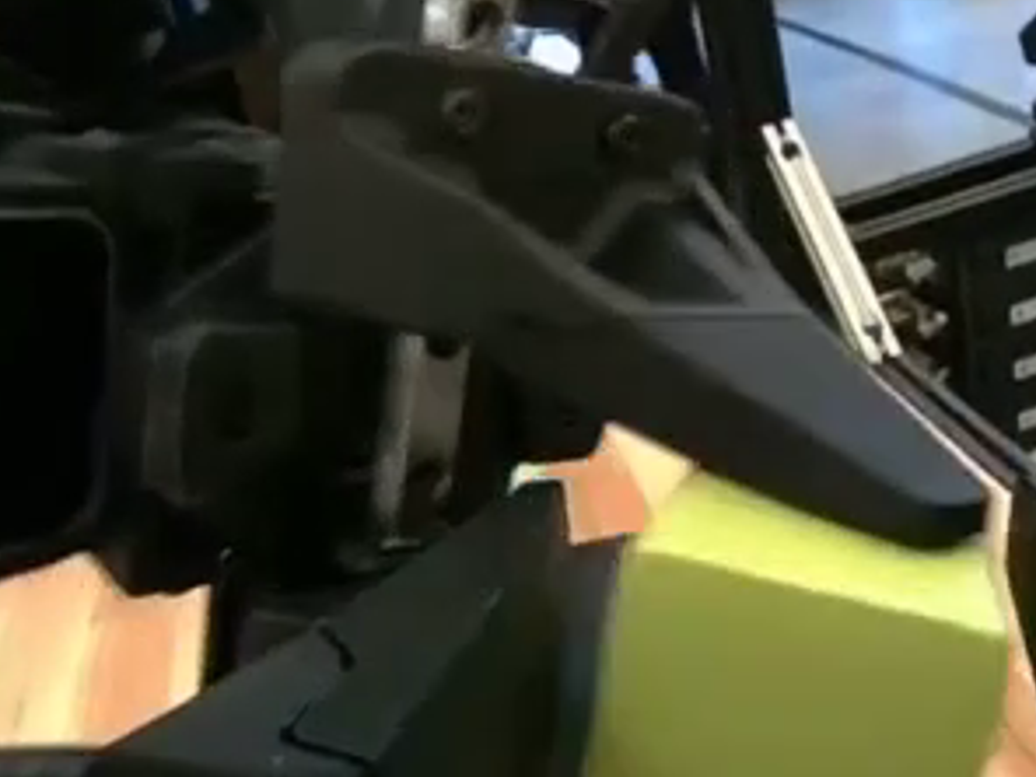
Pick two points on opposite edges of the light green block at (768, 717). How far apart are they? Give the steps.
Real span ~ 2.8 cm
Edge pixels: (602, 679), (981, 767)
Span in pixels = sqrt((981 - 602)**2 + (767 - 679)**2) = 389 px
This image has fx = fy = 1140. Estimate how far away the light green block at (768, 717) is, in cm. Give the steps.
Depth = focal length * real span / span in pixels = 1140 * 2.8 / 389 = 8.2 cm
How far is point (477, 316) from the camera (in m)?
0.114
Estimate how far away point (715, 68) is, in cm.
64.2
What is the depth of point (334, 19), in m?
0.134
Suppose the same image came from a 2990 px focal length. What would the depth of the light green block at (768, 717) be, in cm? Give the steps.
Depth = focal length * real span / span in pixels = 2990 * 2.8 / 389 = 21.5 cm
